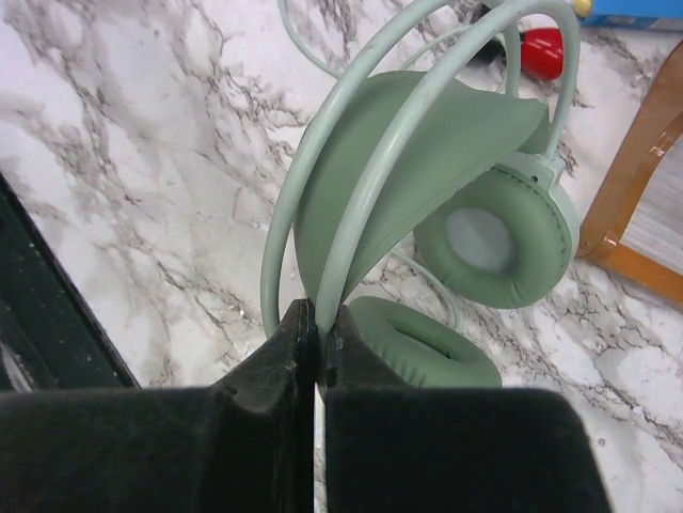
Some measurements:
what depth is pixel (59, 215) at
33.5 cm.
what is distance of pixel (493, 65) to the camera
32.4 cm.
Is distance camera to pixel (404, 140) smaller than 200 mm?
Yes.
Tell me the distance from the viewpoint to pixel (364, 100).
13.0 cm.
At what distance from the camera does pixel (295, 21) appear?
33.8 cm.
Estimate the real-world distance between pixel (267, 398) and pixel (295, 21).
34.5 cm.
